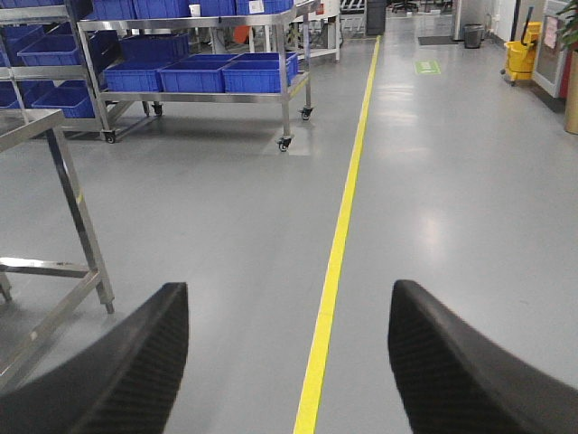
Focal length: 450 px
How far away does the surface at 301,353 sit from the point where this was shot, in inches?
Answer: The surface at 301,353 sits 58.2 in from the camera.
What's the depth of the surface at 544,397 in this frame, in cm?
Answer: From where the picture was taken, the surface at 544,397 is about 6.7 cm away.
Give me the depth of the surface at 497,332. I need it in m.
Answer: Measured from the camera, the surface at 497,332 is 1.518 m away.
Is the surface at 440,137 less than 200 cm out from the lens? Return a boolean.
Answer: false
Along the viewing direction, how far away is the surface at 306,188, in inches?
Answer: Measured from the camera, the surface at 306,188 is 101.5 in away.
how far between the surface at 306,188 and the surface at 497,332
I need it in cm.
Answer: The direct distance between the surface at 306,188 and the surface at 497,332 works out to 132.3 cm.
